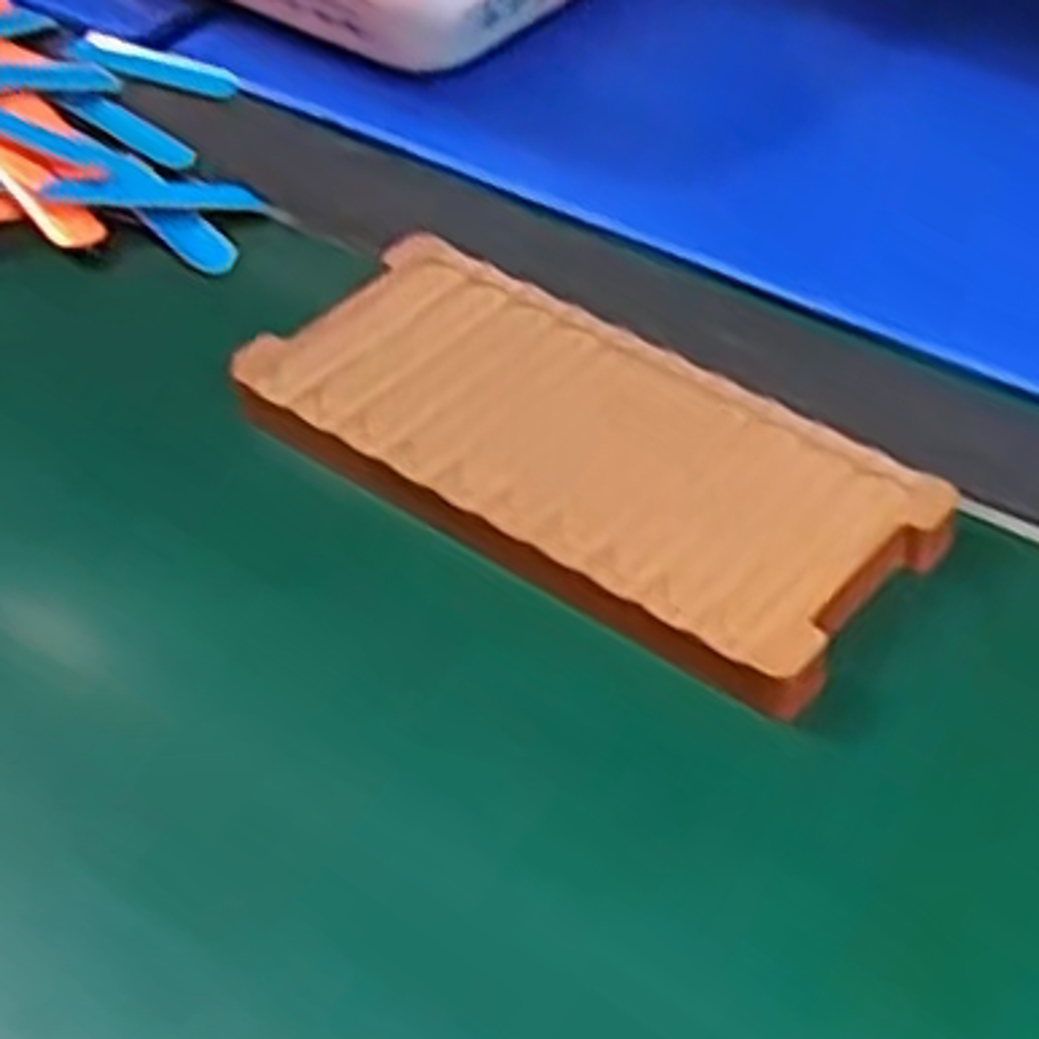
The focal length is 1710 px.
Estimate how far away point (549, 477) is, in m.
0.411
